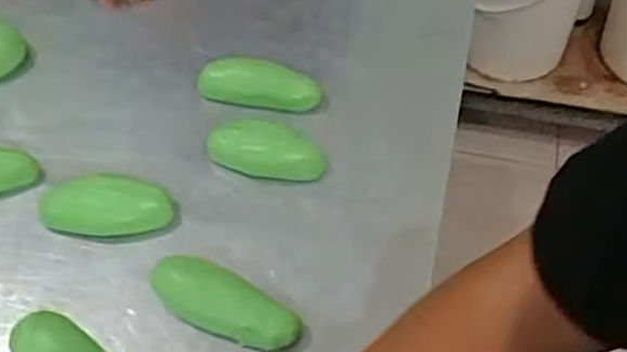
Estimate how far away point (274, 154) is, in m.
0.621
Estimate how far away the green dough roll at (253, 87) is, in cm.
68.6
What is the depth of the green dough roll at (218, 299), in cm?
54.9
